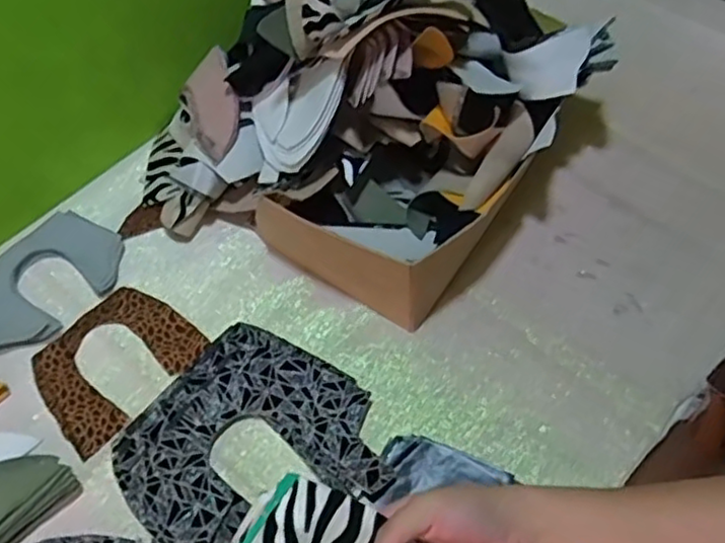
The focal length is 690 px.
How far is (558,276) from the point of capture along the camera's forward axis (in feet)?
2.170

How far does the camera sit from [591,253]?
67.1 cm

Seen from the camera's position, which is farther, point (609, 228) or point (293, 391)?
point (609, 228)

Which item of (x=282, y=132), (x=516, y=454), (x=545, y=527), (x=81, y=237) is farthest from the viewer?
(x=81, y=237)

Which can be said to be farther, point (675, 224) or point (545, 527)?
point (675, 224)

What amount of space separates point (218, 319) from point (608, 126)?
17.99 inches

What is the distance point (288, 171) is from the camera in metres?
0.631

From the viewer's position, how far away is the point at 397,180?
699 mm

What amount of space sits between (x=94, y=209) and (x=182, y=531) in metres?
0.364

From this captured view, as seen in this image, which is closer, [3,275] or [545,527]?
[545,527]

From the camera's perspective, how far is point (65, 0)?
0.630 meters

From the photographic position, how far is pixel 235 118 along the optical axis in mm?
663

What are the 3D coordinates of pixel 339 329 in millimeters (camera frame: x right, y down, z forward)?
(-22, 54, 638)

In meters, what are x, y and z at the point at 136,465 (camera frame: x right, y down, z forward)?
(-0.189, 0.162, 0.568)

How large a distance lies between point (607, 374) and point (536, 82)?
0.862 feet

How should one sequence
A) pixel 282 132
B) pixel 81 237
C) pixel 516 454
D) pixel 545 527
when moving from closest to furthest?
1. pixel 545 527
2. pixel 516 454
3. pixel 282 132
4. pixel 81 237

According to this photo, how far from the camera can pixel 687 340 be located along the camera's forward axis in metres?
0.611

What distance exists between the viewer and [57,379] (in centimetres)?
62.9

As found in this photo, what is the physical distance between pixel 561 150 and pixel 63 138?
20.26 inches

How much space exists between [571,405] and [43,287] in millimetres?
513

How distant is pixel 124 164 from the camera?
0.757 metres

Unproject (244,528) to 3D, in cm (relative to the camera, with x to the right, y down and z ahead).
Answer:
(-7.1, 15.6, 41.5)

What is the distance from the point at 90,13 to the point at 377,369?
0.441 metres
